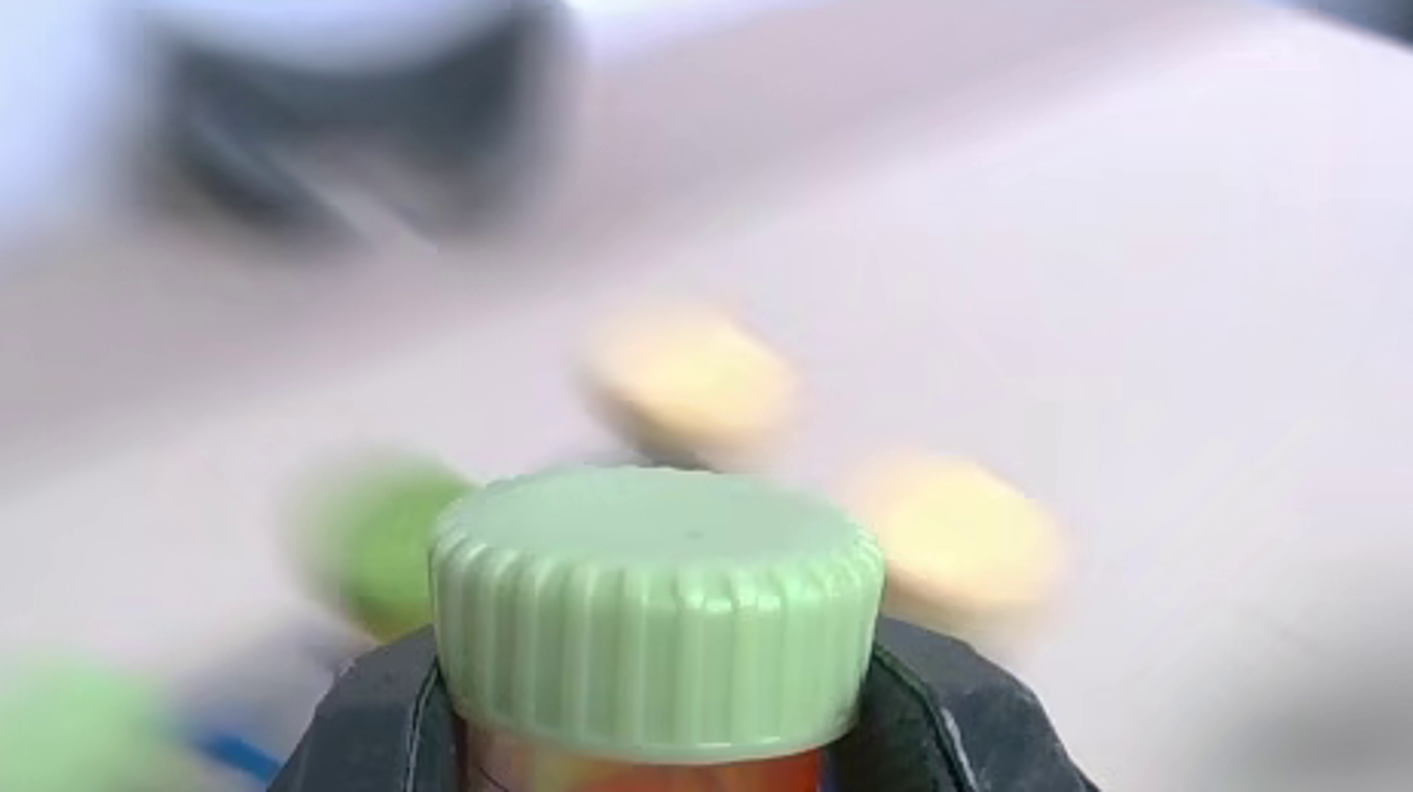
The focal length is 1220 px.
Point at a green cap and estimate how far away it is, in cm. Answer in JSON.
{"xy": [628, 610], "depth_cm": 7.6}
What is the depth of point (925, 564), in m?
0.200
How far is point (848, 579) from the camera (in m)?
0.081
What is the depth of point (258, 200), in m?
0.512
